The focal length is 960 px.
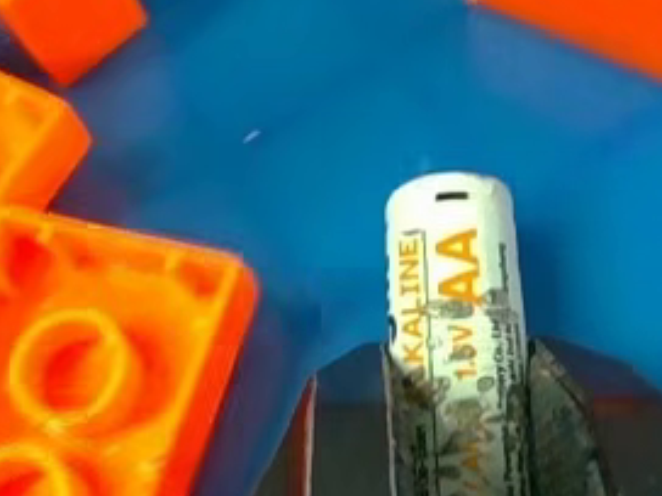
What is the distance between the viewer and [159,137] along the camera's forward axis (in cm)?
12.4

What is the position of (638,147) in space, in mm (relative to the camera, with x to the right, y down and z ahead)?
(36, -12, 115)

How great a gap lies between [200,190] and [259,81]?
0.017 metres

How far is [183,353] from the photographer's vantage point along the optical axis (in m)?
0.100

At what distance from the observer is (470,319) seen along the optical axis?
0.310 feet

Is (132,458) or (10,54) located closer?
(132,458)

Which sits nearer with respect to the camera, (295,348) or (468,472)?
(468,472)

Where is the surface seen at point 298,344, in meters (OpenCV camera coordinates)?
(-0.004, 0.011, 0.109)

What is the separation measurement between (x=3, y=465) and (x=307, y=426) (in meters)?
0.033

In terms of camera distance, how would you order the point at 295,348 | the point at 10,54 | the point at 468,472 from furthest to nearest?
the point at 10,54 > the point at 295,348 > the point at 468,472

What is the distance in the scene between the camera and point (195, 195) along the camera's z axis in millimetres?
119

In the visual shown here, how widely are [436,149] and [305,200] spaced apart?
0.017 m

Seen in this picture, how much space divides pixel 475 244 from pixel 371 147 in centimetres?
2.7

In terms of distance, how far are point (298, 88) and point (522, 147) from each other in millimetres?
29

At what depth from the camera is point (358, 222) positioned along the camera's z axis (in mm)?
115

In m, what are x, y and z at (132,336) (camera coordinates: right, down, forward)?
(-0.021, 0.009, 0.101)

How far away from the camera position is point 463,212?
0.099 metres

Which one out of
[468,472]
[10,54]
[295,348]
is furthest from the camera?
[10,54]

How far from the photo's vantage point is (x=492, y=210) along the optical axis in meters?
0.100

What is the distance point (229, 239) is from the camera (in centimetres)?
11.6

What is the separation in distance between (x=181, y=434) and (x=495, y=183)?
0.136ft

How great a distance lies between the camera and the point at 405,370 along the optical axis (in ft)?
0.305

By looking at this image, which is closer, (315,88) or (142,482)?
(142,482)
